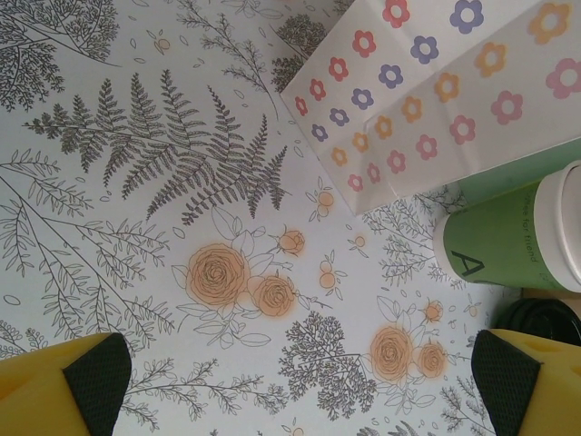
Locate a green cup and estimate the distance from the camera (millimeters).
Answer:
(508,241), 240 millimeters

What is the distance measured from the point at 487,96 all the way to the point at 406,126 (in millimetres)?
49

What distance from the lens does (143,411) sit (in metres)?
0.196

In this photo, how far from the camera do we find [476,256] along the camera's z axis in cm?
26.7

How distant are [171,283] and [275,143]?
12.2cm

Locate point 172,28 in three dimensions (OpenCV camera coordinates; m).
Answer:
(-0.084, -0.132, 0.244)

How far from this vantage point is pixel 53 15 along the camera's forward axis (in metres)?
0.214

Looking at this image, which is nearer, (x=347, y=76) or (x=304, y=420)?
(x=347, y=76)

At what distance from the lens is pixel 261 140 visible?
0.258 metres

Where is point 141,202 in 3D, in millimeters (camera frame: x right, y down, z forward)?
(-93, -10, 215)

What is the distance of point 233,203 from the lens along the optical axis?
0.787 feet

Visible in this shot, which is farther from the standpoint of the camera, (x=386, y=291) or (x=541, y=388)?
(x=386, y=291)

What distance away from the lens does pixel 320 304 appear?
0.253 m

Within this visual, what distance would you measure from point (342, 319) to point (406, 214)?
107 millimetres

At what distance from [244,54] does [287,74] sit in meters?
0.036

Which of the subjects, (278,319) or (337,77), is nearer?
(337,77)

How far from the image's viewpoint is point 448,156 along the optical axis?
188mm

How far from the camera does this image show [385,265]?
0.283 meters
